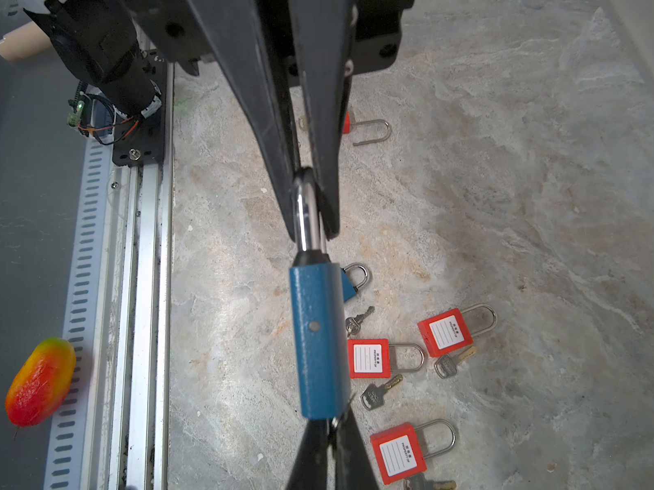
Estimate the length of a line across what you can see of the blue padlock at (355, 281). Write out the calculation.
Actual size ≈ 3.9 cm
Endpoints: (355, 262), (356, 294)
Size in pixels = √((356 − 355)² + (294 − 262)²) = 32 px
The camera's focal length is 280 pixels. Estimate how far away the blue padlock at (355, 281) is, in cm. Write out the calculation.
Depth = focal length × actual size / size in pixels = 280 × 3.9 / 32 = 34.1 cm
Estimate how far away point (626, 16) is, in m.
0.45
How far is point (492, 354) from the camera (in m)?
0.32
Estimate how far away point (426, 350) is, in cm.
32.1
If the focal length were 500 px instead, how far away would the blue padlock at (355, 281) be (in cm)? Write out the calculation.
Depth = focal length × actual size / size in pixels = 500 × 3.9 / 32 = 60.9 cm
